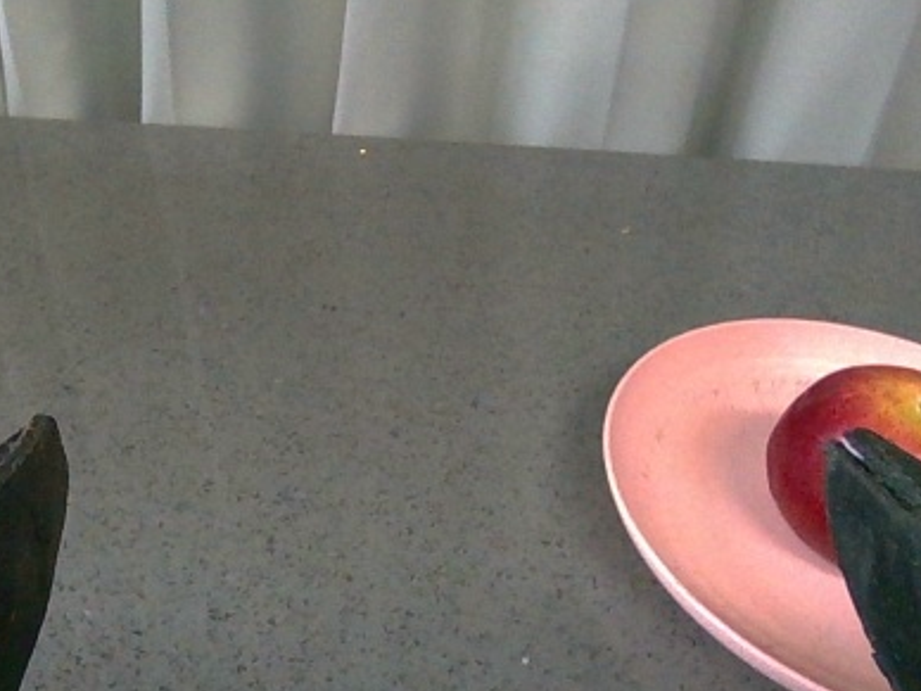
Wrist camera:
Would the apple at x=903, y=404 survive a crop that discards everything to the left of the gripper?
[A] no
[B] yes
[B] yes

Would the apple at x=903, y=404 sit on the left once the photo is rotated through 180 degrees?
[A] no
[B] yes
[B] yes

